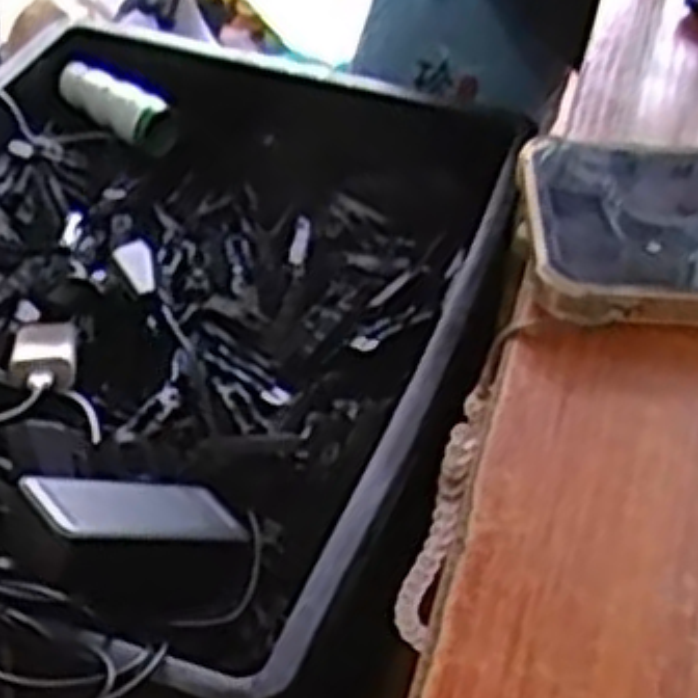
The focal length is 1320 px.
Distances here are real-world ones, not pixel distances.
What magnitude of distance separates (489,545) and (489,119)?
0.768 m

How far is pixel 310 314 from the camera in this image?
0.921 m

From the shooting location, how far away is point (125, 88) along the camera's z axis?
1.076 m

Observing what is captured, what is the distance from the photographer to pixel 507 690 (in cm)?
27.8

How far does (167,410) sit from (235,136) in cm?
29.9

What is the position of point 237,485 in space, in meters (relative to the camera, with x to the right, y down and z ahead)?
(-0.066, 0.081, 0.776)

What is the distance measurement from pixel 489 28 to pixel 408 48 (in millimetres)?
90

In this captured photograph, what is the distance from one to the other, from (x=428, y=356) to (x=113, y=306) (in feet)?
0.728

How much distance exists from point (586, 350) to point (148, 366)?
54.3 cm

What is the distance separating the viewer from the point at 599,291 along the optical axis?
372mm

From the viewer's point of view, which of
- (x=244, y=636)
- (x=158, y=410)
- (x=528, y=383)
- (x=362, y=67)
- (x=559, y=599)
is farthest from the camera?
(x=362, y=67)

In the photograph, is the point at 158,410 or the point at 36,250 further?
the point at 36,250

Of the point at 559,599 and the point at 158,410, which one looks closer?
the point at 559,599

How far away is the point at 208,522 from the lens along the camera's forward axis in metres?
0.721

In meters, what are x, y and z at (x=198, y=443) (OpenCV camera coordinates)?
(-0.092, 0.058, 0.804)

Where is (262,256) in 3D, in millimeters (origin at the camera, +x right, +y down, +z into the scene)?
(-63, -66, 974)

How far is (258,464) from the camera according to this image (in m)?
0.792

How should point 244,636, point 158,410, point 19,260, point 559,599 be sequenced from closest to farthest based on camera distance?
point 559,599
point 244,636
point 158,410
point 19,260

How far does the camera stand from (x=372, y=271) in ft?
3.179

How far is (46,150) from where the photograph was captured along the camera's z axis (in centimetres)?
104.4

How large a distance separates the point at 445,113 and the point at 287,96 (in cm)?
12.6

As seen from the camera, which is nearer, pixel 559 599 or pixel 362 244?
pixel 559 599

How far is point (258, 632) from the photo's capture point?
70.0 centimetres
